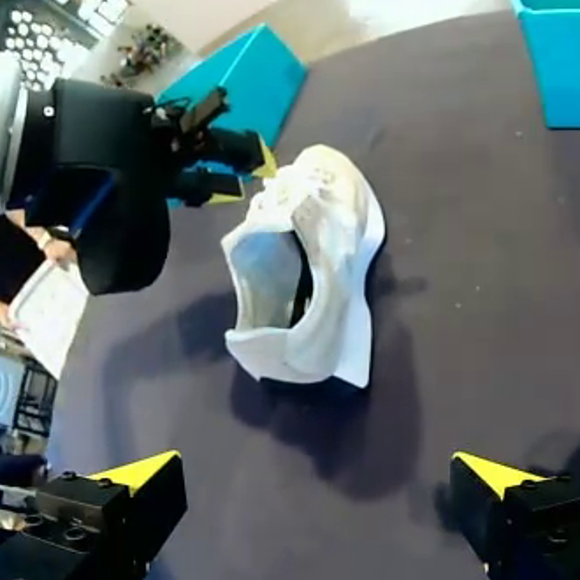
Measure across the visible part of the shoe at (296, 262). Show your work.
Real size ≈ 12.6 cm
Endpoints: (225, 255), (365, 270)
Size in the image = √((365 - 225)² + (270 - 255)²) = 141 px
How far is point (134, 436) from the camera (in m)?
0.50
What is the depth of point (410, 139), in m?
0.39
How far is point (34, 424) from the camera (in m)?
2.75
